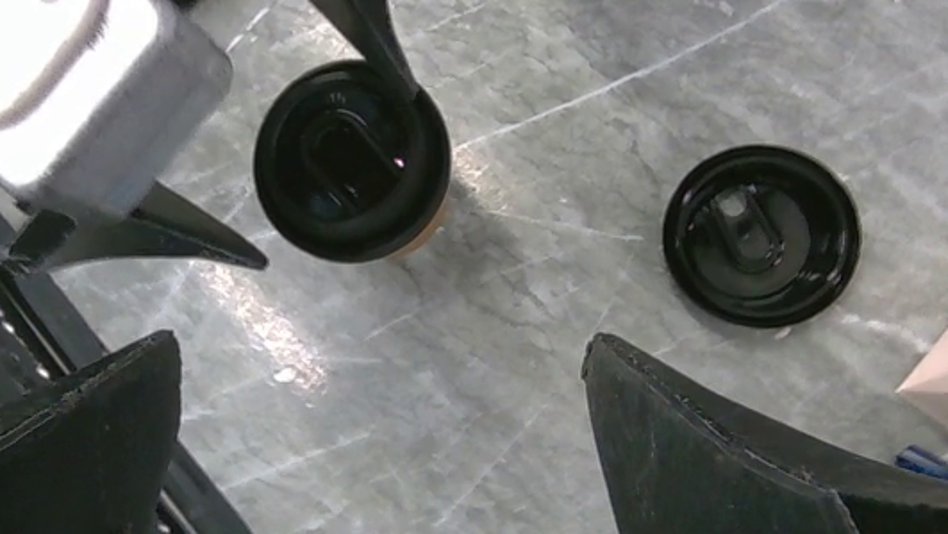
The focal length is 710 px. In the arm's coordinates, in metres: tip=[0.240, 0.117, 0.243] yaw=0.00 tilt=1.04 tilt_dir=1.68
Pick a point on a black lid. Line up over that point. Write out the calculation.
Black lid: at (761, 222)
Going straight down, the gripper lands at: (483, 362)
Offset right in the picture ≈ 0.143 m
Offset up in the picture ≈ 0.070 m
Picture right, in the arm's axes = (cos(yaw), sin(yaw)) = (cos(0.00), sin(0.00)) = (1.000, 0.000)
Picture up, in the arm's axes = (-sin(yaw), cos(yaw)) = (0.000, 1.000)
Move = offset right × picture right + offset up × picture up = 0.143 × (1.000, 0.000) + 0.070 × (0.000, 1.000) = (0.143, 0.070) m
Goal = tip + move = (0.240, 0.117) + (0.143, 0.070) = (0.383, 0.187) m
Distance to move = √(0.143² + 0.070²) = 0.159 m
Already lined up (within 0.02 m)? 0.159 ≥ 0.02, so no
